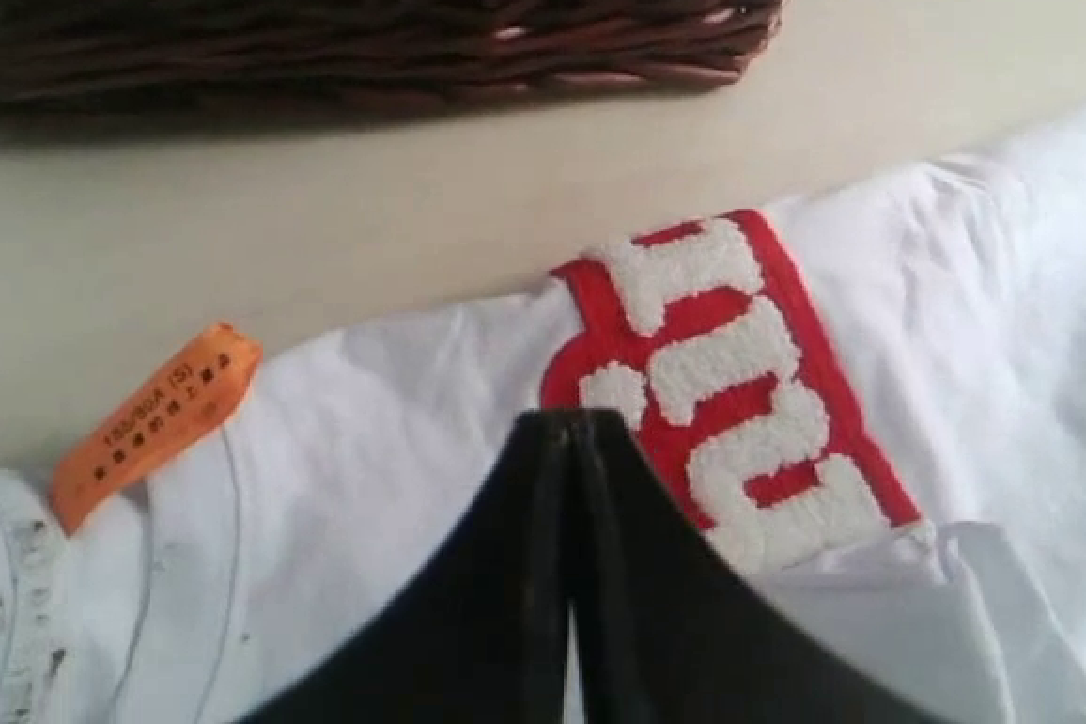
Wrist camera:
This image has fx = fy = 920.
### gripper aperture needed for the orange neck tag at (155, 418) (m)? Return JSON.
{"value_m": 0.017}

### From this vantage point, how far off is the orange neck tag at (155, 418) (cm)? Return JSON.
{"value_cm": 20.9}

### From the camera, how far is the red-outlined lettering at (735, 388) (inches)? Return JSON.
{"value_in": 10.1}

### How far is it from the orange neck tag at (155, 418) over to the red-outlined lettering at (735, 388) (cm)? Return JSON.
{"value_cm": 14.7}

